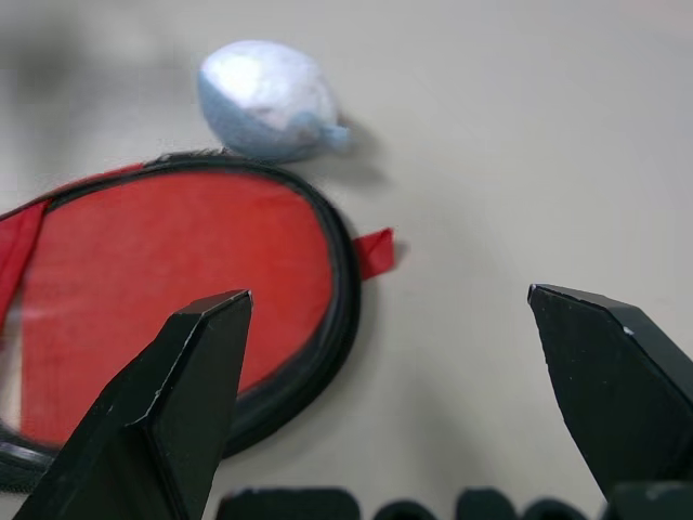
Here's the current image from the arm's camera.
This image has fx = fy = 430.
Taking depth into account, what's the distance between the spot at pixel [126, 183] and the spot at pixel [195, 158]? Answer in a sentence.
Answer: It comes to 38 millimetres.
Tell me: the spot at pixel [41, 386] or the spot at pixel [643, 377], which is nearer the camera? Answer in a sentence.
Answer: The nearer one is the spot at pixel [643, 377].
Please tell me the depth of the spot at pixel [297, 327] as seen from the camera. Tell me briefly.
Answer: Roughly 182 millimetres from the viewpoint.
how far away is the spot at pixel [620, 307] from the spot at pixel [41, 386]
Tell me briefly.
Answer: Around 201 millimetres, point to point.
